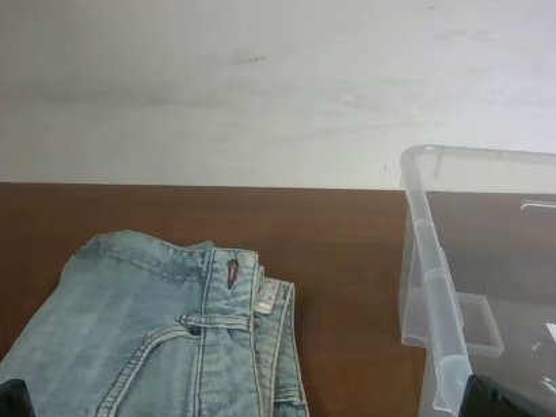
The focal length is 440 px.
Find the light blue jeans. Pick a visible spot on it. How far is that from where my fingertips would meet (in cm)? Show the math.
Where the fingertips would meet: at (246, 402), depth ≈ 9.5 cm
Light blue jeans: at (157, 368), depth ≈ 28.8 cm
Forward = object depth − fingertip depth = 28.8 − 9.5 = 19.3 cm
Right of the fingertips ≈ -6.0 cm
Down from the fingertips ≈ 4.7 cm
Straight-line distance = √(forward² + right² + down²) = √(19.3² + (-6.0)² + 4.7²) = 20.8 cm
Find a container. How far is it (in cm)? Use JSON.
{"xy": [543, 277], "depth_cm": 38.6}
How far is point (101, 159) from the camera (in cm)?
63.4
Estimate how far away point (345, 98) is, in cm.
56.8
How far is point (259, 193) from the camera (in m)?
0.618
